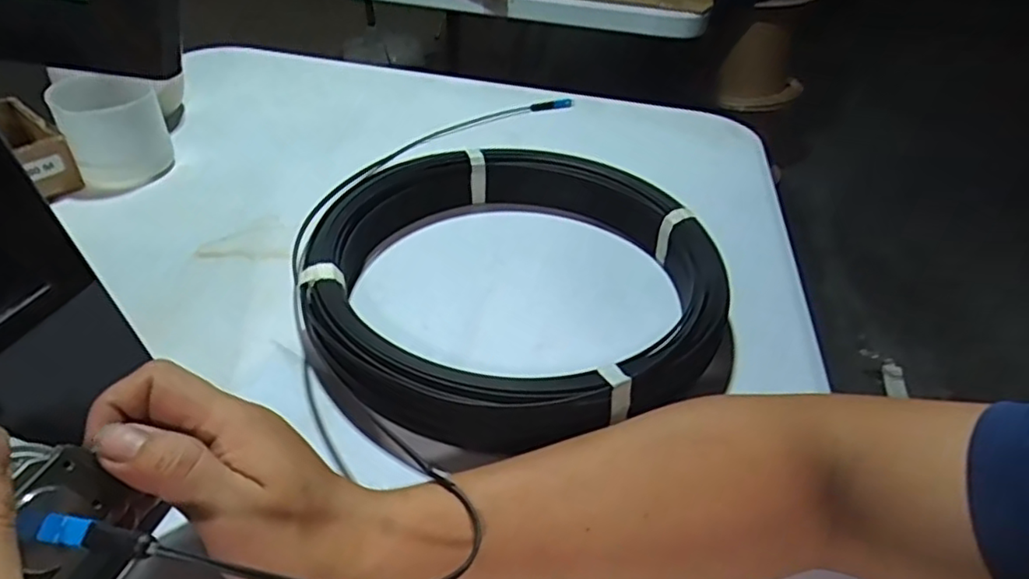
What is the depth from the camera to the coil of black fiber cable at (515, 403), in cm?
45.8
